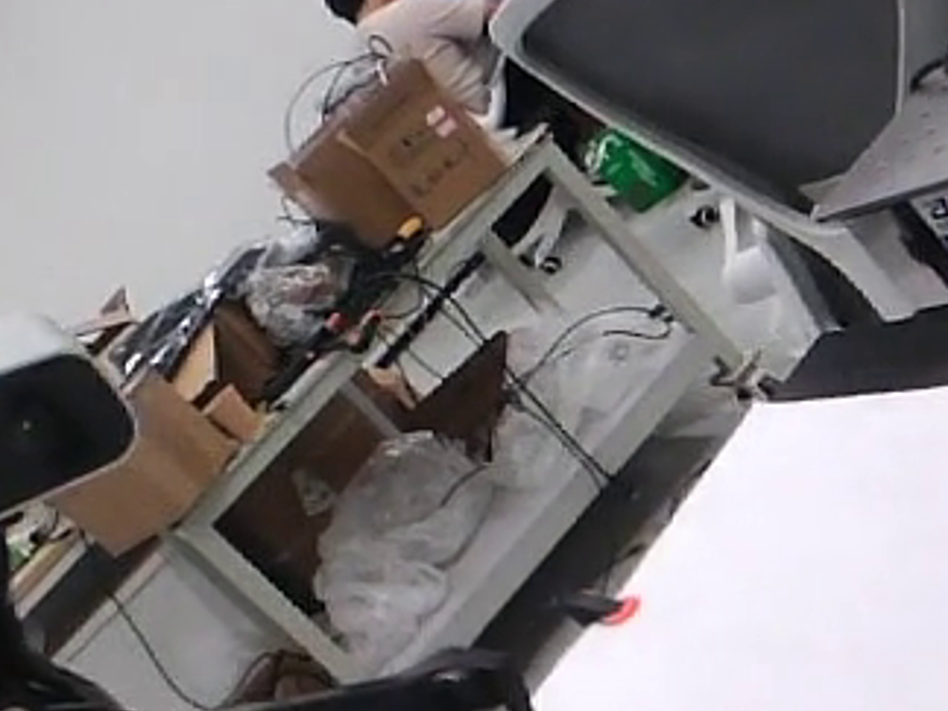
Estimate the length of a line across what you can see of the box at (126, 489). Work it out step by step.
True size ≈ 26.1 cm
Endpoints: (88, 536), (194, 408)
Size in the image = √((194 − 88)² + (536 − 408)²) = 166 px
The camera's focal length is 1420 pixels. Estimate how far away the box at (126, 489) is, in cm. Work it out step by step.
Distance from the camera = focal length × true size / size in the image = 1420 × 26.1 / 166 = 223.3 cm
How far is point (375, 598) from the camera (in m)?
2.471
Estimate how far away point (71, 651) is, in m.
2.509
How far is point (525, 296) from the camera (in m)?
2.976
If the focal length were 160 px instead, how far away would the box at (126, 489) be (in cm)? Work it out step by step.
Distance from the camera = focal length × true size / size in the image = 160 × 26.1 / 166 = 25.2 cm
